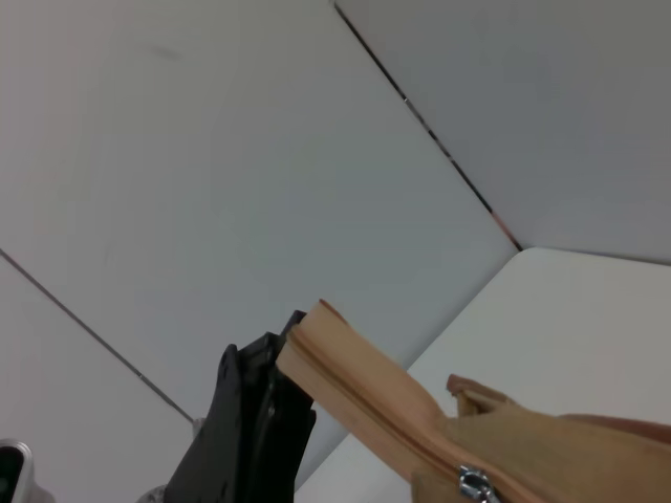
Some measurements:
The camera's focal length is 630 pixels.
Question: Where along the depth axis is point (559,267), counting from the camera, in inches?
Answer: 26.5

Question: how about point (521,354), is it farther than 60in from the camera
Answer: No.

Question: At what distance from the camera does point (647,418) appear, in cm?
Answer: 45.5

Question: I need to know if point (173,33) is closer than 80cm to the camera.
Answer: Yes.

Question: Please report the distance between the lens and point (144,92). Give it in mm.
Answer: 606

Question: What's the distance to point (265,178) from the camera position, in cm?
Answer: 65.4

